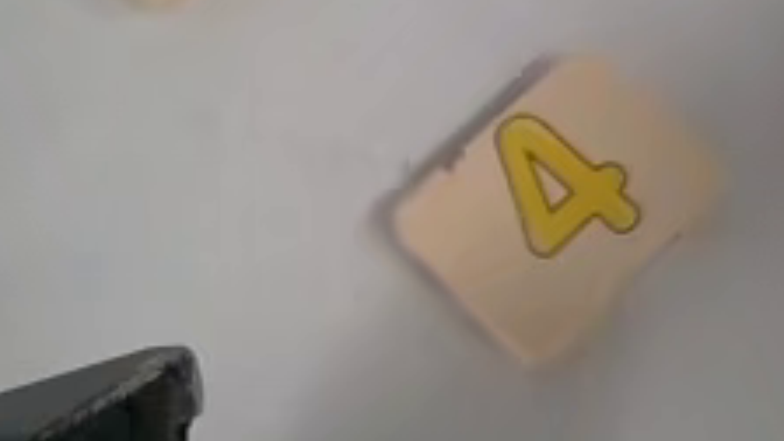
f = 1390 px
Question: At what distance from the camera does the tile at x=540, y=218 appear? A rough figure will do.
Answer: Approximately 0.17 meters

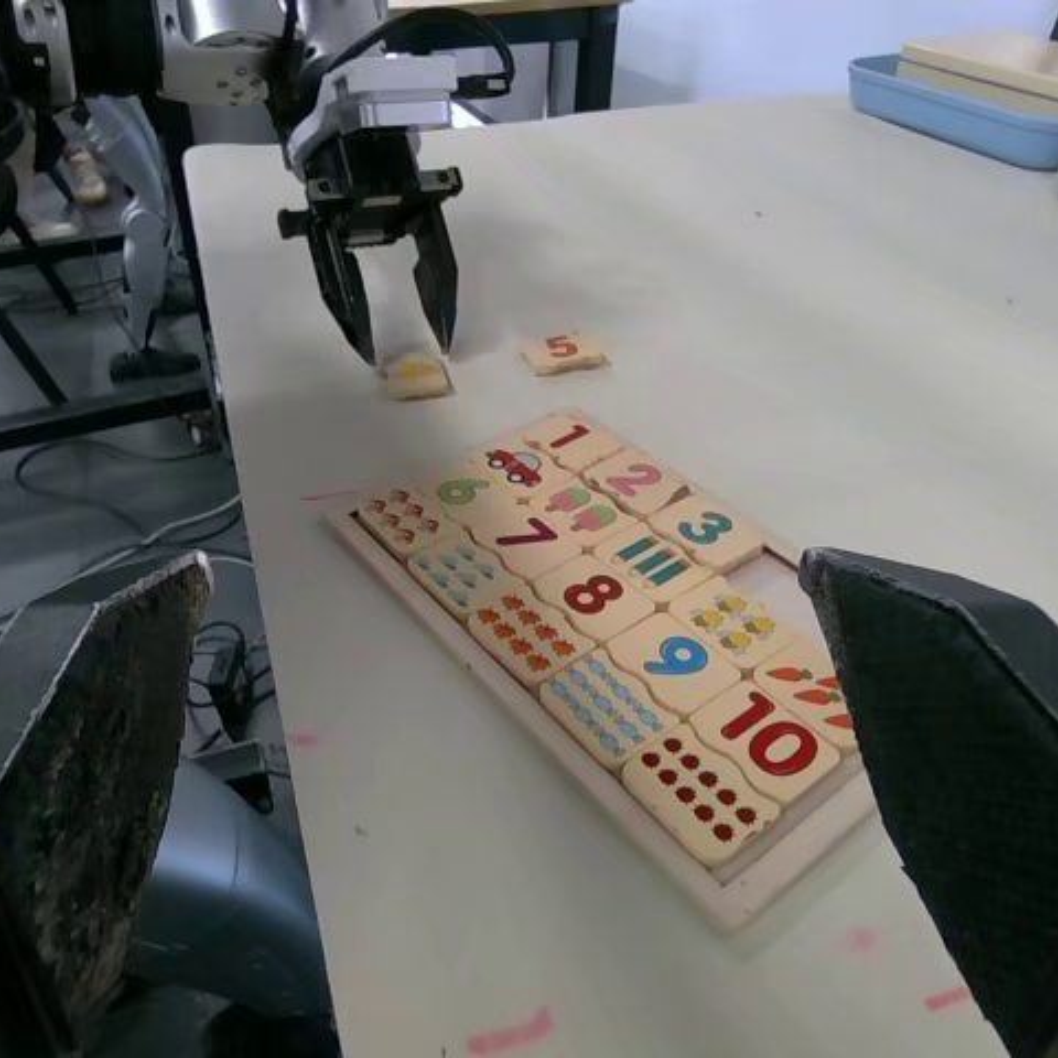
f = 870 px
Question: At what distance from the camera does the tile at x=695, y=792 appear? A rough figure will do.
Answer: Approximately 0.24 meters

